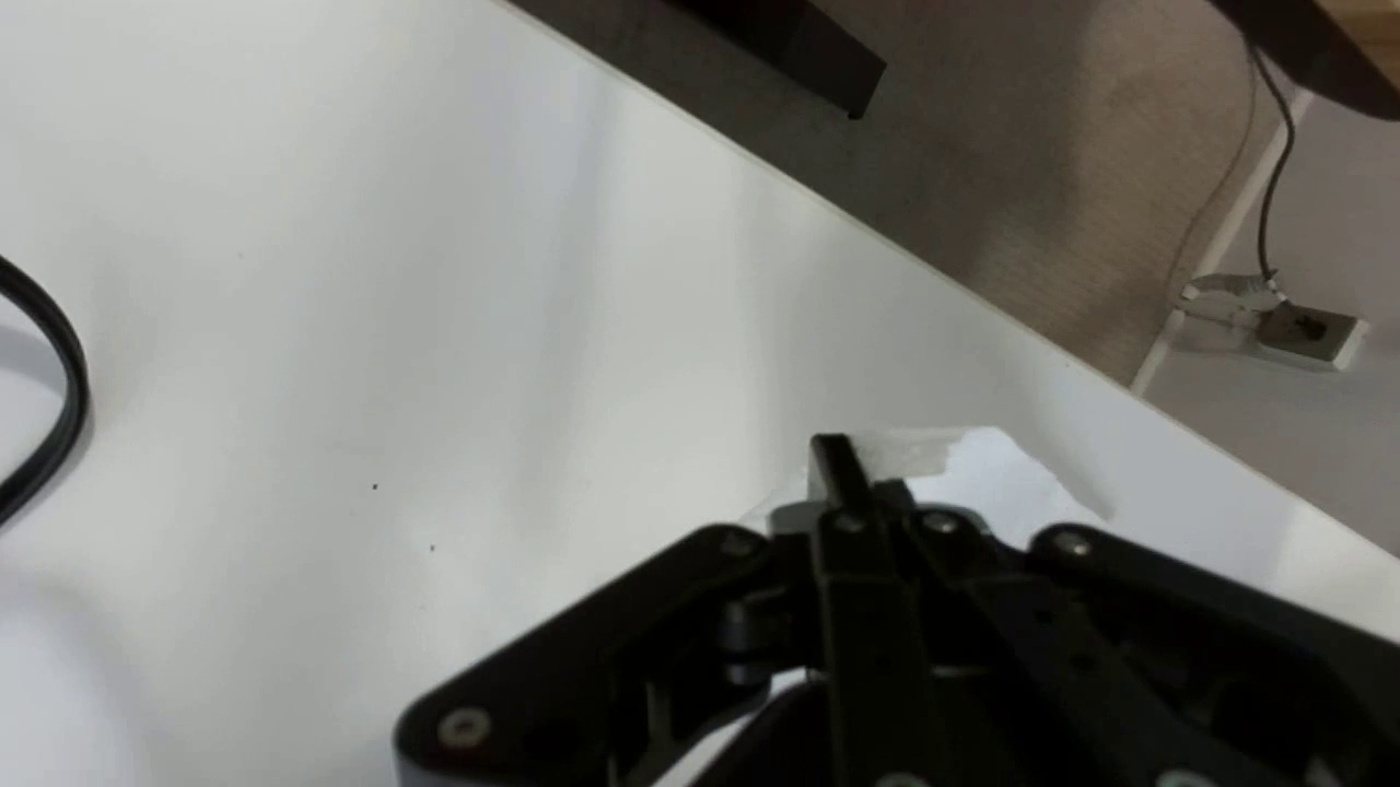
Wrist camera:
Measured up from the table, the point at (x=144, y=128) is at 0 inches.
